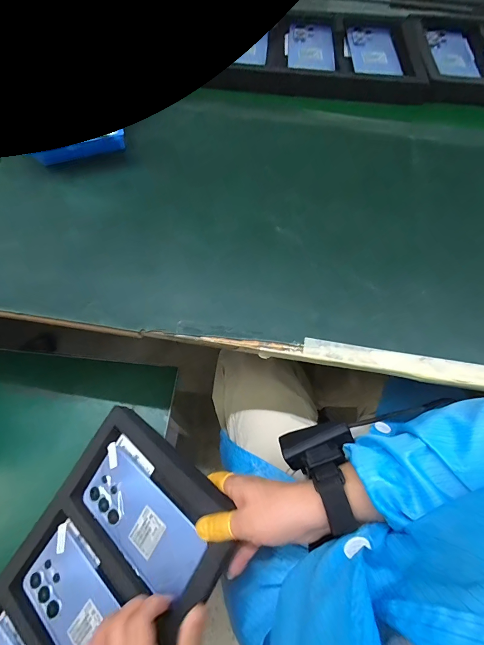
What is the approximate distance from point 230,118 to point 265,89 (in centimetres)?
9.5

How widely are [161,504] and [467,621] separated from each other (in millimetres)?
298

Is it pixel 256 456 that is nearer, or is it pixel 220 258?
pixel 220 258

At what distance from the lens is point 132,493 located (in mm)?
371

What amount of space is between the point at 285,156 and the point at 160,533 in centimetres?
48.1

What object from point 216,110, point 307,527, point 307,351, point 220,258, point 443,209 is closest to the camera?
point 307,527

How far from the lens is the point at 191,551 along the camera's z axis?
0.323m

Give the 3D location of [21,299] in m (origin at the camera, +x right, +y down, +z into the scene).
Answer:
(-0.232, -0.025, 0.333)

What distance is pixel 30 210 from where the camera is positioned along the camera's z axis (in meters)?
0.386

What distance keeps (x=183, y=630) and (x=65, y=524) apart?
0.202 metres

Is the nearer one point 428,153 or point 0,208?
point 0,208

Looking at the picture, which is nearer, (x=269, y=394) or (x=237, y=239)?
(x=237, y=239)

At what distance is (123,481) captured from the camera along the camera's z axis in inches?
14.97

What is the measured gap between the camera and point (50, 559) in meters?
0.379

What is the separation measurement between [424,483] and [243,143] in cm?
44.1

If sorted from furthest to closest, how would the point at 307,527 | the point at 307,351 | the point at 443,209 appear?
1. the point at 443,209
2. the point at 307,351
3. the point at 307,527

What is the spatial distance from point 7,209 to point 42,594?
0.458 meters

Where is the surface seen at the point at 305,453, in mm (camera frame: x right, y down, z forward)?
(60, 124, 298)

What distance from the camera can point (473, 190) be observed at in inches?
16.17

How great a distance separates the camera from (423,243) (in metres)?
0.385

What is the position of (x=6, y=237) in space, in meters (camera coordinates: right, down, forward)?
(-0.279, -0.101, 0.374)

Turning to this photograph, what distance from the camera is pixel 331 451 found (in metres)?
0.289

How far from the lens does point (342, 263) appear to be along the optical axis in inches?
14.91
